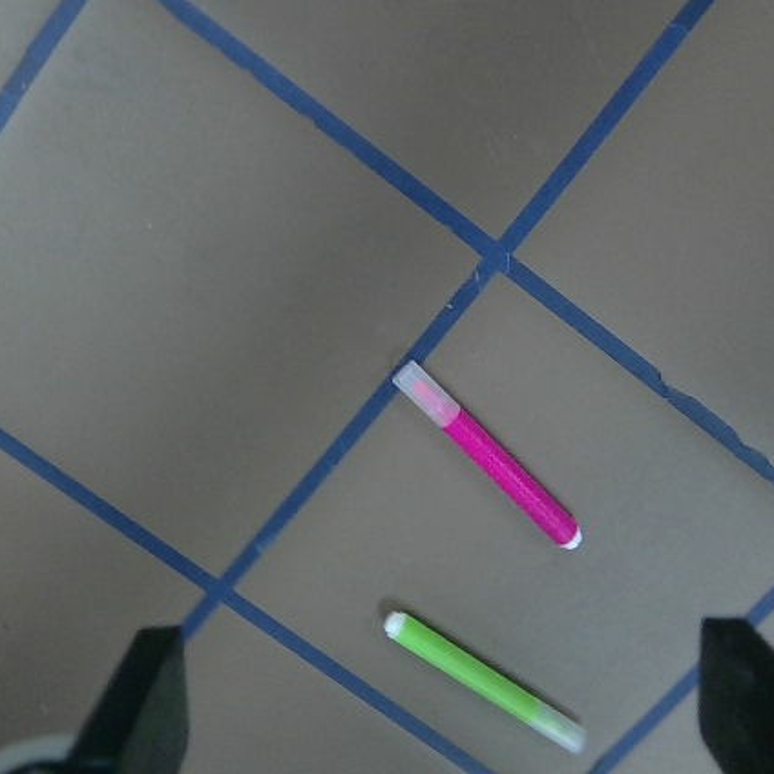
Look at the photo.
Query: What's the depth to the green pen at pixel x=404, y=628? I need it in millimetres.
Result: Roughly 465 millimeters.
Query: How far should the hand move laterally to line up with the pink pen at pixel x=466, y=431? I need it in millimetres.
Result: 35 millimeters right.
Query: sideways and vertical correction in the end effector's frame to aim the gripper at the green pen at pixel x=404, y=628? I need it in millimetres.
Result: 4 millimeters right; 136 millimeters down.
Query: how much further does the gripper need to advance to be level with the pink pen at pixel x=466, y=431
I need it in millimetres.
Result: Roughly 279 millimeters.
